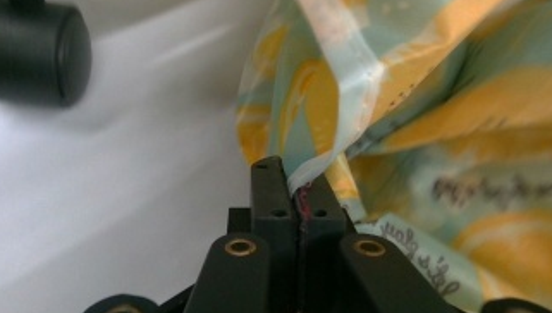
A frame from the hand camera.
What's the distance from my viewpoint to the spot at 332,236? 7.8 centimetres
Is it the spot at 198,66 or the spot at 320,176 that's farther from the camera? the spot at 198,66
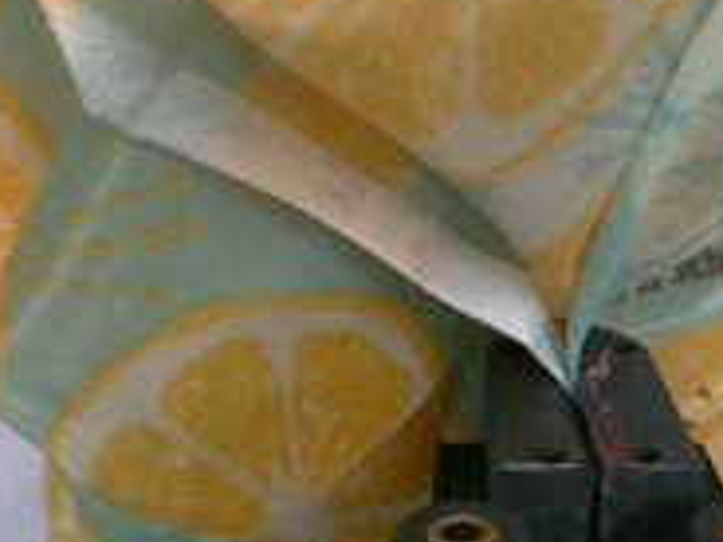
What's the distance from my viewpoint to the spot at 556,371? 8.8 centimetres
Is it the spot at 445,151 or the spot at 29,532 that's farther from the camera? the spot at 29,532
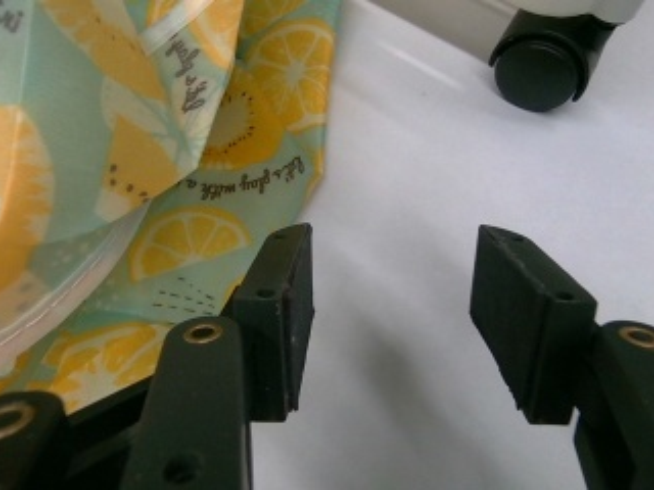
What's the distance from my viewpoint to the spot at 193,358? 6.5 centimetres
Is it the spot at 193,113 or the spot at 552,117 that's farther from the camera? the spot at 552,117
